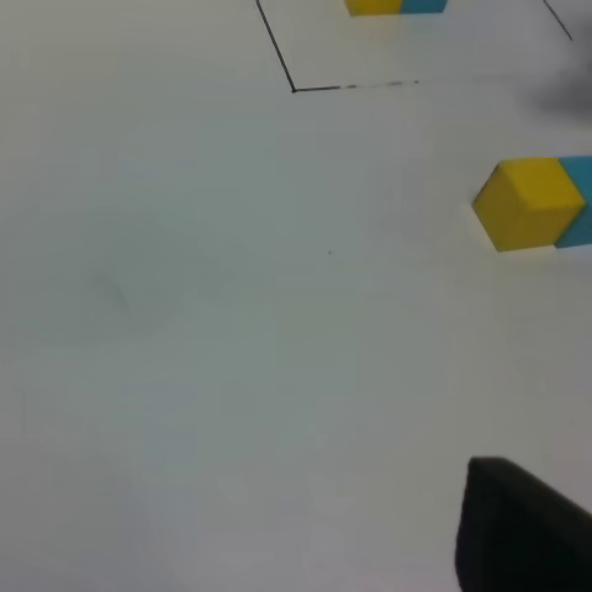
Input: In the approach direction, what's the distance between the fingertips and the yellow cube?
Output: 31.8 cm forward.
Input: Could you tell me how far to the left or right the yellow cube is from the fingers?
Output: Roughly 18.5 cm to the right for the yellow cube.
